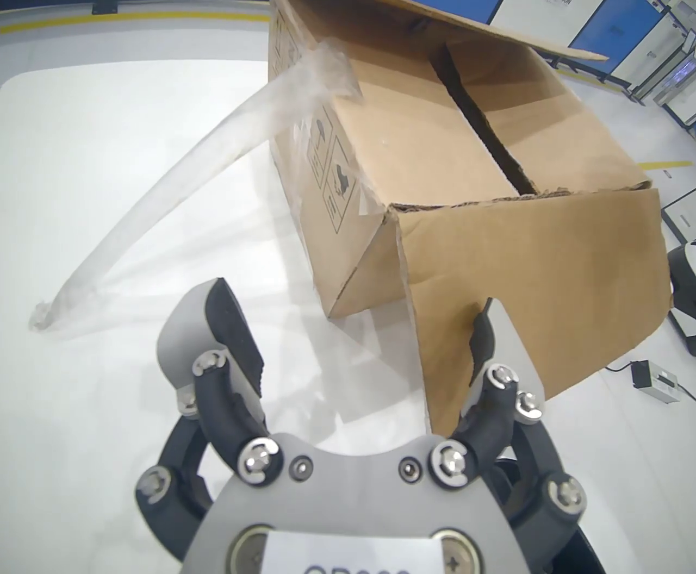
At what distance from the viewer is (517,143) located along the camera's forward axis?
243 mm

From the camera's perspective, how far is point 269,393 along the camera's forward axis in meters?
0.21

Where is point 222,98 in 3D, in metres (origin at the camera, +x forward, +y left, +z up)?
(0.332, 0.175, 0.251)

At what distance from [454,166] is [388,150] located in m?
0.05

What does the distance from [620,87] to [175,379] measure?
223.65 inches

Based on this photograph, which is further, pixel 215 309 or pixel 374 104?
pixel 374 104

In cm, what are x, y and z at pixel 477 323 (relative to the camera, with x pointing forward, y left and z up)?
(11.2, -5.4, -1.6)

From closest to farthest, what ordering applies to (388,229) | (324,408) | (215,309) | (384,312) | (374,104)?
(215,309), (388,229), (374,104), (324,408), (384,312)

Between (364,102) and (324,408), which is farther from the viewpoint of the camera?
(324,408)

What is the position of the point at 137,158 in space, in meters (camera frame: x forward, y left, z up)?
(0.268, 0.235, 0.139)

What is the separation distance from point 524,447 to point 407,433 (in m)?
0.17

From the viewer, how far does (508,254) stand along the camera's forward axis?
0.437 feet

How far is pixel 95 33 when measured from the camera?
1.18m

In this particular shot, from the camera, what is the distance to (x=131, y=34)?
124.3 cm

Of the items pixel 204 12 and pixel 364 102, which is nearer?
pixel 364 102

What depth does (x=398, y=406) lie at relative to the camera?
235mm

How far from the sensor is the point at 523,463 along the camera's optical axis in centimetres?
7.5

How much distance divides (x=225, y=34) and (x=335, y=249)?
2054mm

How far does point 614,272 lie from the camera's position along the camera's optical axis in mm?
178

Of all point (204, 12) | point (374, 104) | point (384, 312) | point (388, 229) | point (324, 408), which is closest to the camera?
point (388, 229)

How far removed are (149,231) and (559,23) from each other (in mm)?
3933

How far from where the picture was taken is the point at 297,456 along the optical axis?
61mm

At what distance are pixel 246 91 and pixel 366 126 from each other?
31.9cm
